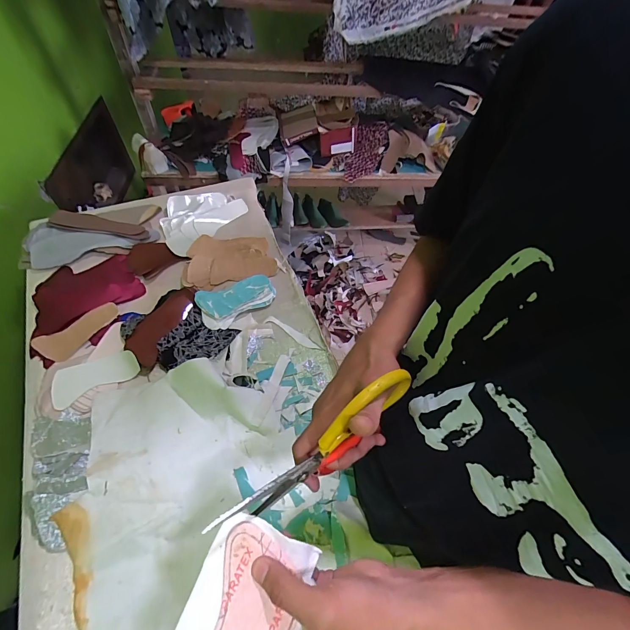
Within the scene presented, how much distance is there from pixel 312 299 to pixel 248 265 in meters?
0.889

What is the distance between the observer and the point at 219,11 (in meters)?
0.891

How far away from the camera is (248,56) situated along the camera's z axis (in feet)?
3.878

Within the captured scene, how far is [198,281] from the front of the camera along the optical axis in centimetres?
80.6

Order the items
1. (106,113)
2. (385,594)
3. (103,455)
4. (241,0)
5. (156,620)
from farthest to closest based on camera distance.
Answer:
(106,113) > (241,0) > (103,455) > (156,620) > (385,594)

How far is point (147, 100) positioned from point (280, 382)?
1064mm

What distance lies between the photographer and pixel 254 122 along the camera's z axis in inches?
50.60

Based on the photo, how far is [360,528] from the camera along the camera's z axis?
1.740 ft

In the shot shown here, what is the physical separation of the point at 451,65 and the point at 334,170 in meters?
0.575

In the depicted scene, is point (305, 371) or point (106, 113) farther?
point (106, 113)

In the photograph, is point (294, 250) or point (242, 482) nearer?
point (242, 482)

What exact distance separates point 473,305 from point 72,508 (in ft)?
2.178

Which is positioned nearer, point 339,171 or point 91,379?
point 91,379

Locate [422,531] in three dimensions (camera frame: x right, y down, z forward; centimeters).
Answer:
(13.0, 26.1, 39.8)

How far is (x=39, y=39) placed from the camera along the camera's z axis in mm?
1141

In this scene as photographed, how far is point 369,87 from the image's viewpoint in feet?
3.709

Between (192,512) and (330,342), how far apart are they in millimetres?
1113

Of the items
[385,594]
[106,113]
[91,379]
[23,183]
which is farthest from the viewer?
[106,113]

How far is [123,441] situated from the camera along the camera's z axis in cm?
59.1

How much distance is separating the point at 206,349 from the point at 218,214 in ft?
1.354

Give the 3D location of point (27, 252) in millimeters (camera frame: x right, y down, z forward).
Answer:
(-698, -153, 800)

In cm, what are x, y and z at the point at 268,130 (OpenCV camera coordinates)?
(-17.8, -70.4, 125.5)

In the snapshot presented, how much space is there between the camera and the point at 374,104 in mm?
1410
